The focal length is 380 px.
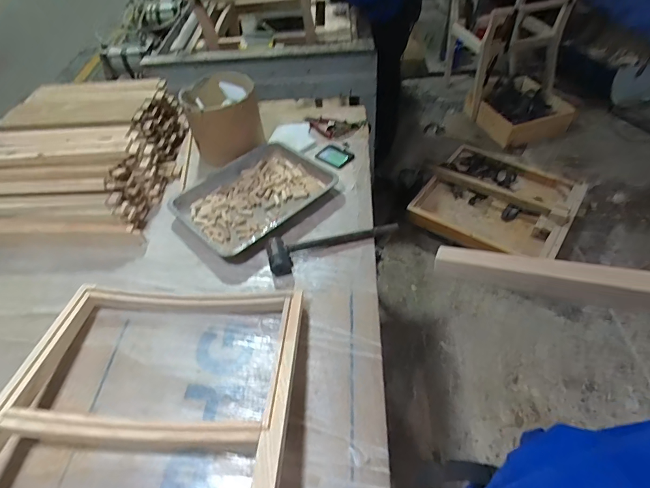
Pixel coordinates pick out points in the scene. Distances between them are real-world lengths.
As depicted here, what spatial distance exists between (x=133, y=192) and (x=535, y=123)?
2.271 m

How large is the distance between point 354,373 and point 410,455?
76.4cm

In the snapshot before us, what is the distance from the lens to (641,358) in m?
1.455

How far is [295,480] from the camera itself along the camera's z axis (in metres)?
0.632

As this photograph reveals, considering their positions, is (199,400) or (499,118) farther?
(499,118)

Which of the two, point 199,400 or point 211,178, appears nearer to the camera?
point 199,400

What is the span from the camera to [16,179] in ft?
3.098

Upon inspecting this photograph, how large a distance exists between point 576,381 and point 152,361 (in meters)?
1.499

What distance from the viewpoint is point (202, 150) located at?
3.729ft

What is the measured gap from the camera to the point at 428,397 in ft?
4.727

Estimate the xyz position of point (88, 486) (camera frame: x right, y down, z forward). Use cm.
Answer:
(-39.4, 40.3, 64.0)

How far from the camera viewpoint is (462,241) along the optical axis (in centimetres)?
173.6

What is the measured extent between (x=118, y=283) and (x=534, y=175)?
1.863 metres

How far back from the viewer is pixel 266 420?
61.4cm

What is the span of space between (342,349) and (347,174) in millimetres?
514

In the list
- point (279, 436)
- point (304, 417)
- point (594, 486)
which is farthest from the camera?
point (304, 417)

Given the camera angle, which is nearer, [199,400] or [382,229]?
[199,400]

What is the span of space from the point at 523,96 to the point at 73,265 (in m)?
2.671

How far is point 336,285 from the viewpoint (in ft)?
2.843

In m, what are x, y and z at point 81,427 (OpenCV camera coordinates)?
(-0.394, 0.297, 0.622)

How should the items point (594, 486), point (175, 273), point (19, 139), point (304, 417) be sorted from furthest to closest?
1. point (19, 139)
2. point (175, 273)
3. point (304, 417)
4. point (594, 486)

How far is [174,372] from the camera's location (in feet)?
2.480

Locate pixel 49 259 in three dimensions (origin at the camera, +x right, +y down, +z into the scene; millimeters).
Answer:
(-675, 39, 943)
